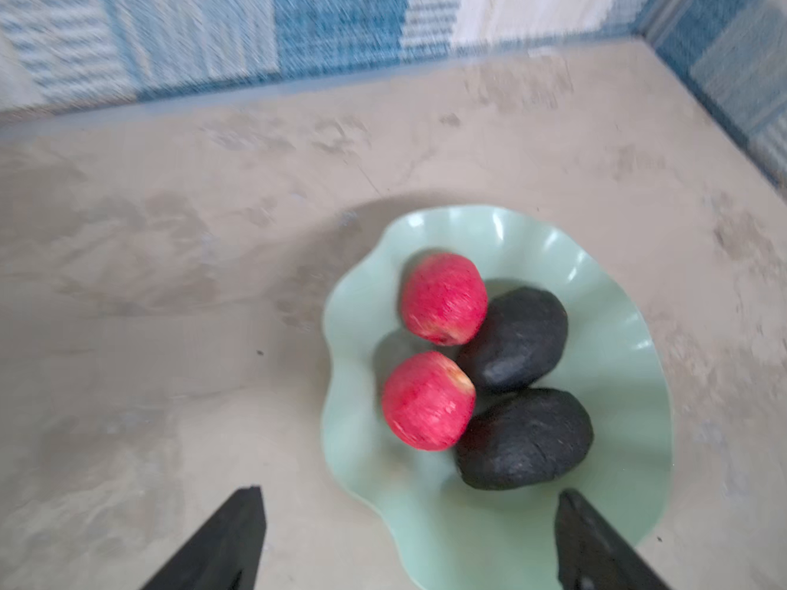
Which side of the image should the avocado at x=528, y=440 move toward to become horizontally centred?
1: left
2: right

1

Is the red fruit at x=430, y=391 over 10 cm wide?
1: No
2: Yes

1

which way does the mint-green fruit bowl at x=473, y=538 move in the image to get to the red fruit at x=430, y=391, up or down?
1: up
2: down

1

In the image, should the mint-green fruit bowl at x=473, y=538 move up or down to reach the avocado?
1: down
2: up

2

